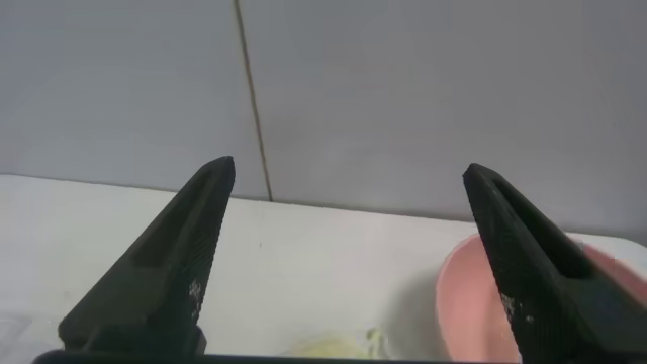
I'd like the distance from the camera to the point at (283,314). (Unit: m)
Around 0.276 m.
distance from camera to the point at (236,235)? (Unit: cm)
Around 33.6 cm.
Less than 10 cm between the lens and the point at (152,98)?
No.
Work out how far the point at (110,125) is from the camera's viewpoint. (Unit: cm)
Around 32.7 cm.
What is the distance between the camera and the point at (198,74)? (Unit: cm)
Around 27.1 cm.
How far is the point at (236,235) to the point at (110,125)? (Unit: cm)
Around 16.6 cm.
